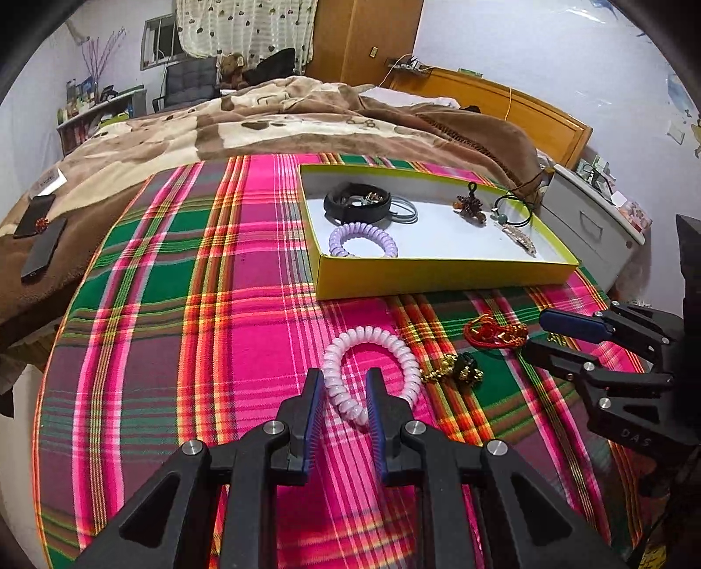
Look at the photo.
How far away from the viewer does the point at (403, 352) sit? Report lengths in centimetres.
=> approx. 14.2 cm
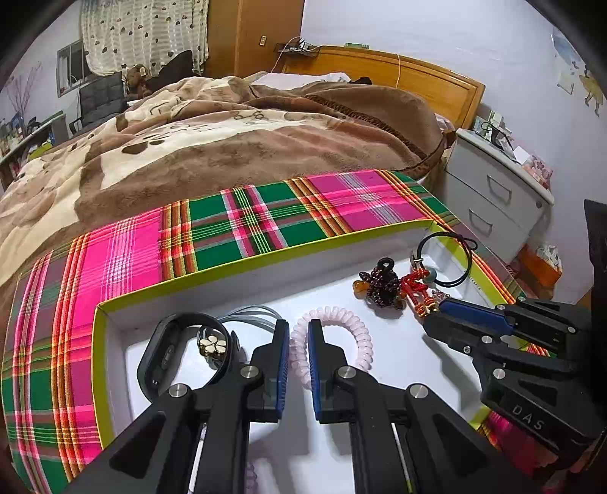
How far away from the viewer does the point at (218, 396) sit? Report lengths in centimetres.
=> approx. 6.5 cm
